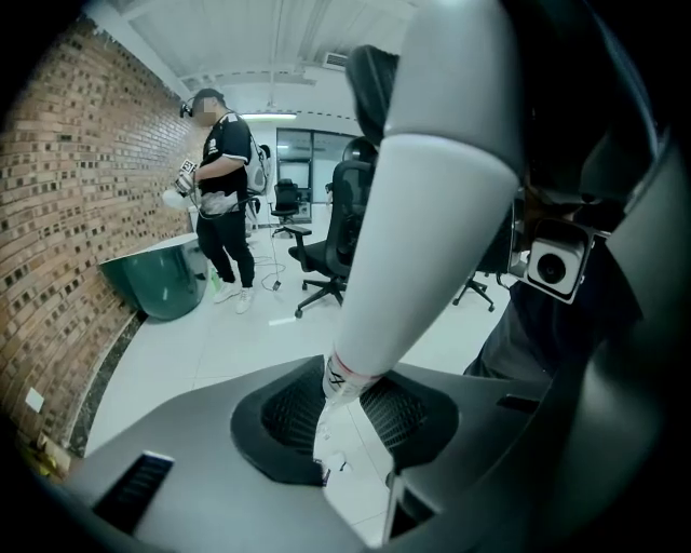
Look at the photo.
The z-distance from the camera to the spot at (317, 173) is 444.7 centimetres.
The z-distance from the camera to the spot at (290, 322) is 115.4 centimetres.
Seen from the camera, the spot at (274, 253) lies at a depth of 244.0 centimetres.
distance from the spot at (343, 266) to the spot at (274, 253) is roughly 181.9 centimetres
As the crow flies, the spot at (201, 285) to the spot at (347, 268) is 142.8 centimetres.
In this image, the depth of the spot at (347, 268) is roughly 97.7 centimetres.
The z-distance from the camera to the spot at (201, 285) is 129.7 centimetres.
